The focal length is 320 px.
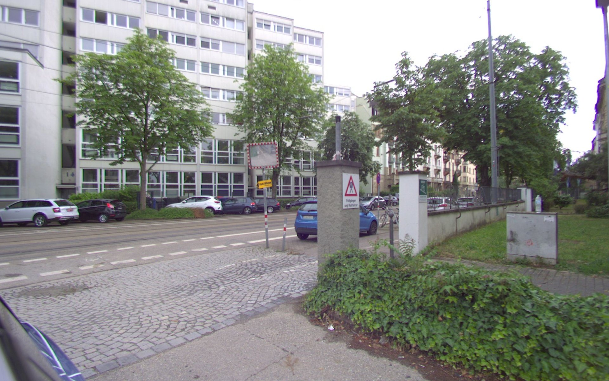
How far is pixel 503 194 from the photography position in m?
15.7

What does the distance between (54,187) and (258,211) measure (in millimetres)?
18348

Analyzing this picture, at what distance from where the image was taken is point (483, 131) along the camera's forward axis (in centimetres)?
2670

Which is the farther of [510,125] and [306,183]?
[306,183]

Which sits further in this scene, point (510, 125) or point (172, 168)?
point (172, 168)

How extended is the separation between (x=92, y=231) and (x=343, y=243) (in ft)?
38.6

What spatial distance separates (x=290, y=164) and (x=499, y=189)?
32.4 feet

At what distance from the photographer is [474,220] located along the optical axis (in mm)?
10472

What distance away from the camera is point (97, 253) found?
8.90m

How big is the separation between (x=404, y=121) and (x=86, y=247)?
46.8 ft

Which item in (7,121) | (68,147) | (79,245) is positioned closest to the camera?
(79,245)

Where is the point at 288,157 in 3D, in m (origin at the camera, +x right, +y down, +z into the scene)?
(-0.60, -1.62, 16.61)

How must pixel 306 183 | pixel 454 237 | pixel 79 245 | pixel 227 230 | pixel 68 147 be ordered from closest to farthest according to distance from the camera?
pixel 454 237
pixel 79 245
pixel 227 230
pixel 68 147
pixel 306 183

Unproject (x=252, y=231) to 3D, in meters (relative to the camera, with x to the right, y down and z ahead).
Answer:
(-2.06, 1.81, 13.85)

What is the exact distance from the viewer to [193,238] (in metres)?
11.6

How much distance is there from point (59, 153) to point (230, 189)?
16569 mm

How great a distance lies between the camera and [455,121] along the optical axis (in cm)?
2762

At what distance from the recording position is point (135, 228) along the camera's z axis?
1615 cm

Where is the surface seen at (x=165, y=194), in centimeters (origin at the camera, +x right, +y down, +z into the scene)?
(-1461, 54, 3429)

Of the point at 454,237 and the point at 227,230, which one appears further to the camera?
the point at 227,230

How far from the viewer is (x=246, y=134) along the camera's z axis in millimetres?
37722

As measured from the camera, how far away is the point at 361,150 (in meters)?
38.8

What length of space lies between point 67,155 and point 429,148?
3440 centimetres
